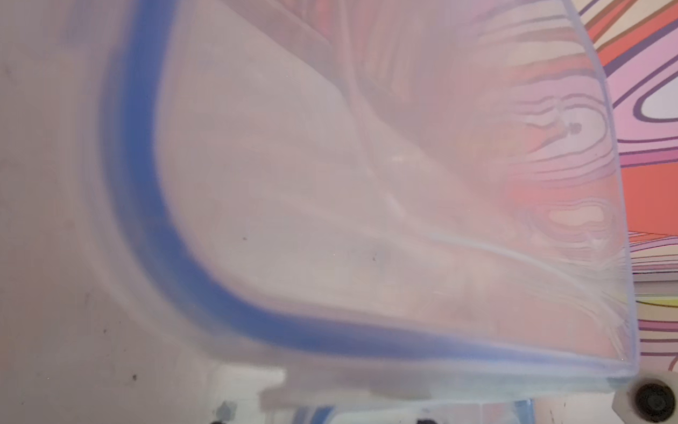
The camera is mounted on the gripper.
| point (563, 0) depth (from camera) | 19.2 cm. |
| true distance point (125, 127) to point (32, 97) | 2.3 cm. |
| point (309, 402) distance from viewpoint | 14.1 cm. |
| point (633, 212) distance from viewpoint | 39.7 cm. |
| front-most of point (125, 127), point (62, 319) | Point (62, 319). |
| estimated depth of point (32, 97) | 9.5 cm. |
| sensor-to-point (59, 212) distance | 9.5 cm. |
